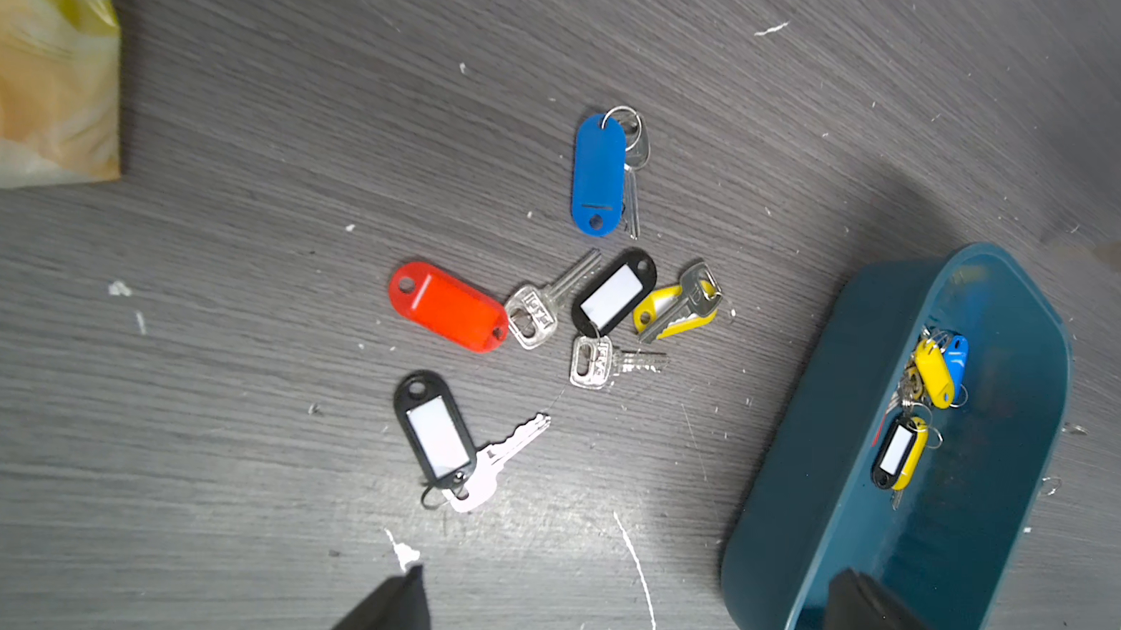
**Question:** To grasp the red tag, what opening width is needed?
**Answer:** 22mm

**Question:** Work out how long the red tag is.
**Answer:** 50mm

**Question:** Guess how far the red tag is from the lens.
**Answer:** 192mm

